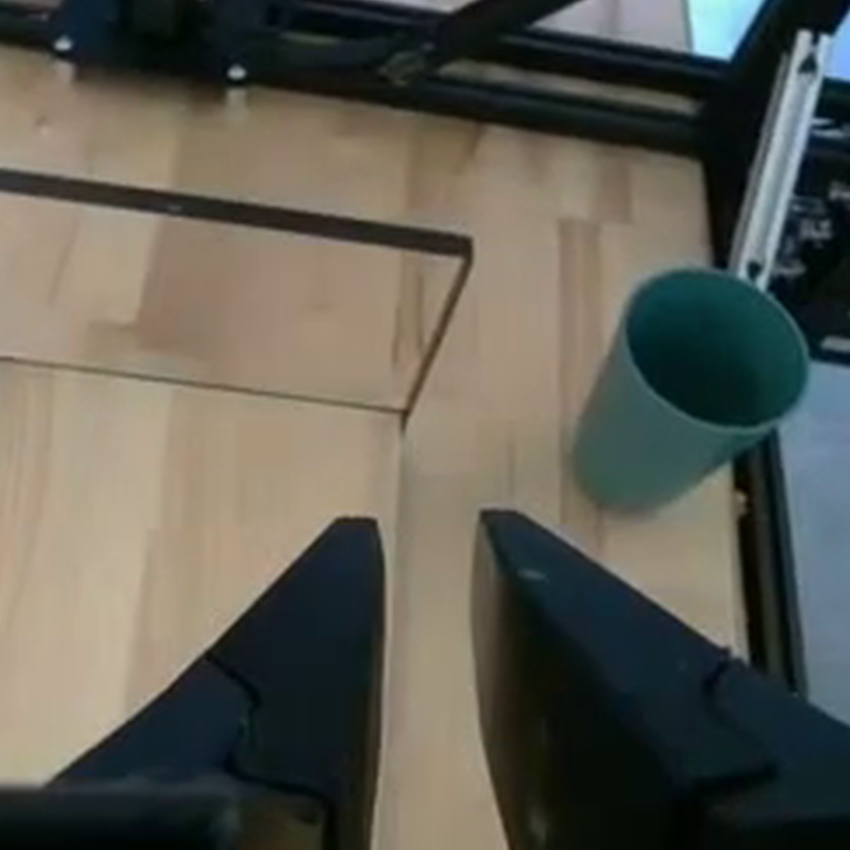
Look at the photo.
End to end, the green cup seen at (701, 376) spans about 13.1 cm.
